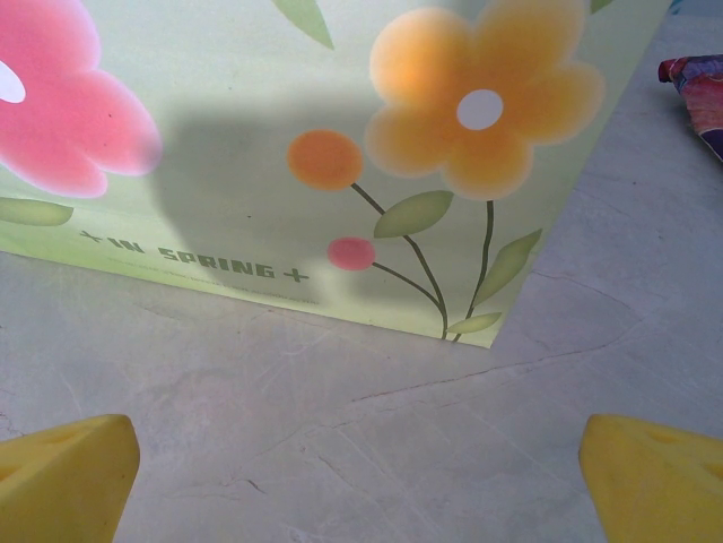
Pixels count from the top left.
Swinging the camera to the right, is the large red snack packet located at x=696, y=76 lost from view earlier or later than the middle of the current shot?
later
If the wrist camera were remounted upside down, on which side of the large red snack packet located at x=696, y=76 would the gripper show up in its photos, right or left?
right
